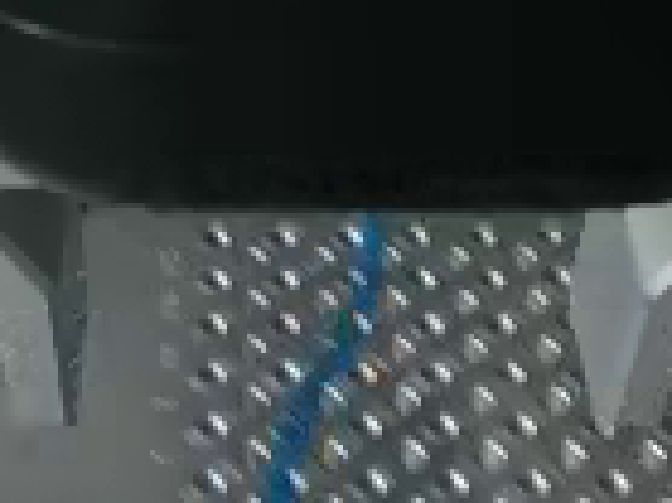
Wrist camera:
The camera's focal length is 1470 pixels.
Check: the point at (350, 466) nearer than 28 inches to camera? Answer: Yes
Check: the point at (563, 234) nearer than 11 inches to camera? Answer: No
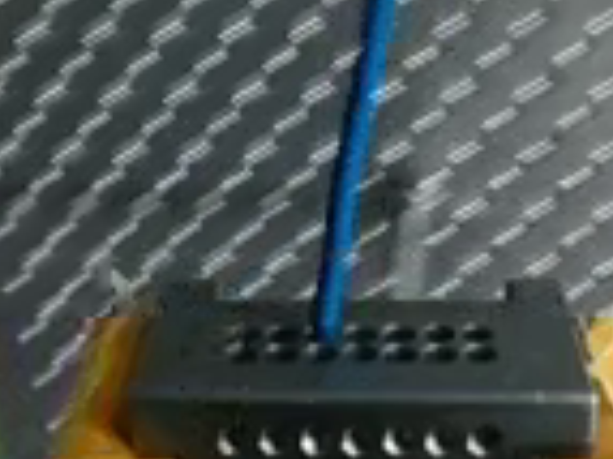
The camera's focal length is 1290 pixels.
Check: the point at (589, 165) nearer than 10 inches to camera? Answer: No
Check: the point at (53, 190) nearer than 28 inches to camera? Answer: Yes
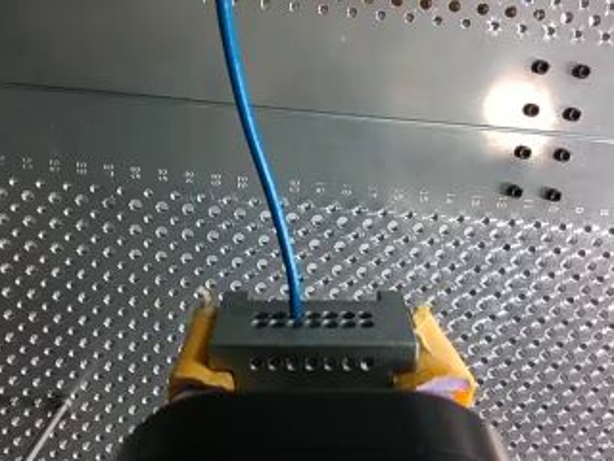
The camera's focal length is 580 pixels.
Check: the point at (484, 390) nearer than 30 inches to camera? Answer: Yes
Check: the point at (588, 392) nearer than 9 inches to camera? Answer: No
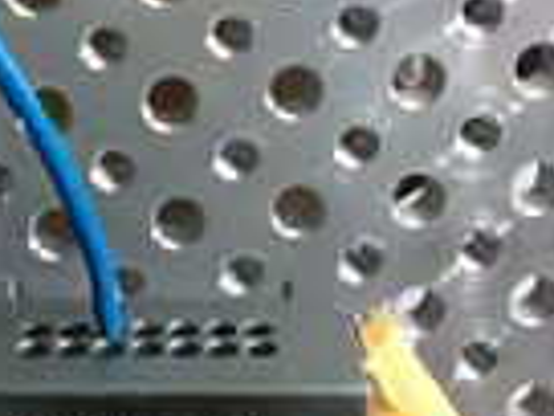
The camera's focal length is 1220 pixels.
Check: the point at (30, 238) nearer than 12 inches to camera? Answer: Yes
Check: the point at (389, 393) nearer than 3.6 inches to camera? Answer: No
